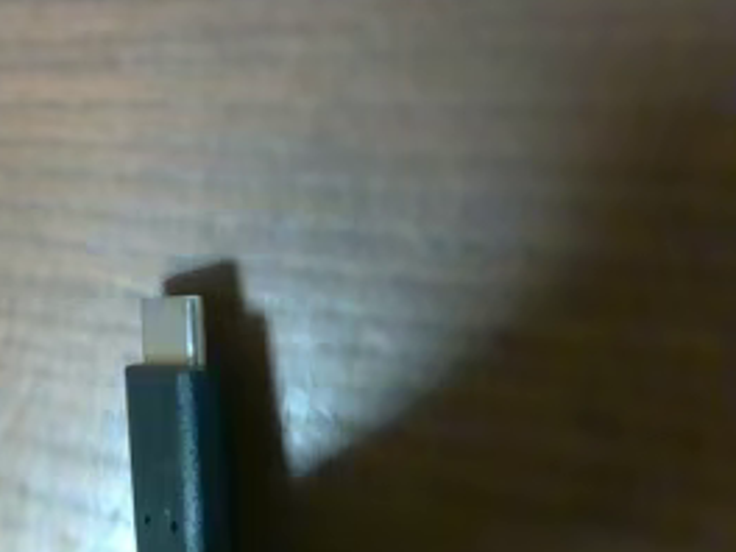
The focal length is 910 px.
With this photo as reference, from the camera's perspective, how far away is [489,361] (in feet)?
0.28

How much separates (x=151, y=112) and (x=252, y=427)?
0.03 meters

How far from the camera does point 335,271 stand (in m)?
0.09

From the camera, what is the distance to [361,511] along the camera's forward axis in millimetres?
88

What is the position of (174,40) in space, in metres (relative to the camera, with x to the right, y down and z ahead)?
(-0.019, -0.022, 0.086)

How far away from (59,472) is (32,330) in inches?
0.65

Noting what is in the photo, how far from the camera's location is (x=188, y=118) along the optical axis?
87 millimetres

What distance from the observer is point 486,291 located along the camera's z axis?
0.08 meters

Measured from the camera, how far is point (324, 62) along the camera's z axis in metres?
0.08

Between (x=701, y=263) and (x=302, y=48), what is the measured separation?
38mm

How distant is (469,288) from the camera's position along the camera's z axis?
0.273ft

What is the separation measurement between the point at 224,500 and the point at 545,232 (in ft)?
0.13

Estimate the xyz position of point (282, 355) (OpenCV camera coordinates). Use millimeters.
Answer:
(-8, 8, 88)

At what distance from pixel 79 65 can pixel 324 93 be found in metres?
0.03

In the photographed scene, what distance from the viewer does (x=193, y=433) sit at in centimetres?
8.5

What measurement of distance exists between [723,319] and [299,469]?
3.9 cm

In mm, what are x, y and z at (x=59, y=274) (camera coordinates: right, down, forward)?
(-33, 0, 92)

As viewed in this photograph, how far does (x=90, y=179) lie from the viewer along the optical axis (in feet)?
0.29
